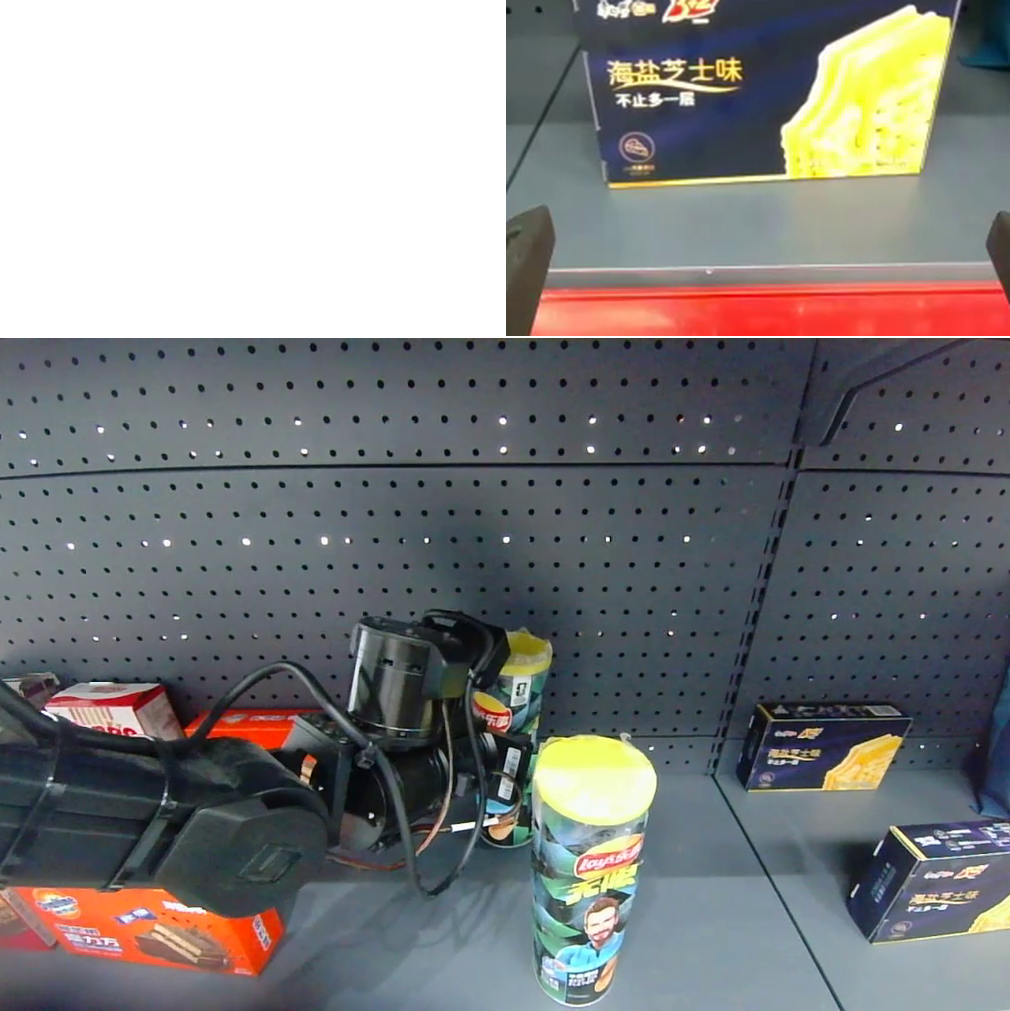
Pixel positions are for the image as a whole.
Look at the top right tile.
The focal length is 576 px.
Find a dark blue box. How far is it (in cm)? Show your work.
Pixel: (772, 63)
Edges: (586, 65), (948, 50)
Apparent span = sqrt((948 - 586)^2 + (65 - 50)^2) = 362 px
Physical span: about 17.6 cm
Distance = focal length * physical span / apparent span = 576 * 17.6 / 362 = 28.0 cm
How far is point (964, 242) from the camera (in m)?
0.26
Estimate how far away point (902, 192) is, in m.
0.29
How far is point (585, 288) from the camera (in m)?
0.25
